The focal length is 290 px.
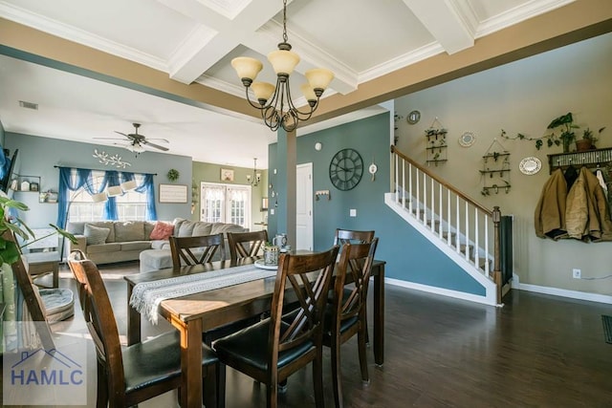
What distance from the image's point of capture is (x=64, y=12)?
7.29 ft

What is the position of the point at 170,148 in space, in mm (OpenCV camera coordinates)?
(-3426, -1404, 7254)

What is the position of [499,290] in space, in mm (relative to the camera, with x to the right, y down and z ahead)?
(2370, 1065, 3506)

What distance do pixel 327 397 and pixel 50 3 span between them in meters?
3.42

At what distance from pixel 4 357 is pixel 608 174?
6500 mm

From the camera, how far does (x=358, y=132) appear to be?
4.98 metres

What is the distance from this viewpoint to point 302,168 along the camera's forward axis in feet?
19.3

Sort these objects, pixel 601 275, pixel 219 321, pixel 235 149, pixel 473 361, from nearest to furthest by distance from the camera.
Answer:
pixel 219 321 → pixel 473 361 → pixel 601 275 → pixel 235 149

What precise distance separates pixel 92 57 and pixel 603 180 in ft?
19.0

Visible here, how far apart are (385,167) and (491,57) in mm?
2341

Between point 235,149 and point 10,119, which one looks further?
point 235,149

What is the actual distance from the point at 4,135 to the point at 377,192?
708 centimetres

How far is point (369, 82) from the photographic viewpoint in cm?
324

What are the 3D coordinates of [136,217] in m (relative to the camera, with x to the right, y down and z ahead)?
(-4.36, 0.34, 7.35)

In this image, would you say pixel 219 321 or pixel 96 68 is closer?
pixel 219 321

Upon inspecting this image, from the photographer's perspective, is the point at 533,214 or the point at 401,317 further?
the point at 533,214

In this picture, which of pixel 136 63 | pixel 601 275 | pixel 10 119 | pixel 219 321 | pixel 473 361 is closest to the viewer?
pixel 219 321

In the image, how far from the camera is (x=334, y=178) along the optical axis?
209 inches

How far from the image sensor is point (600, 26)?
1977 mm

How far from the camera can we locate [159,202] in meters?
7.61

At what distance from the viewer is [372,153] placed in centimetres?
478

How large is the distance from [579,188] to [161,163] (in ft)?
27.6

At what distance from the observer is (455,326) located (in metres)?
2.90
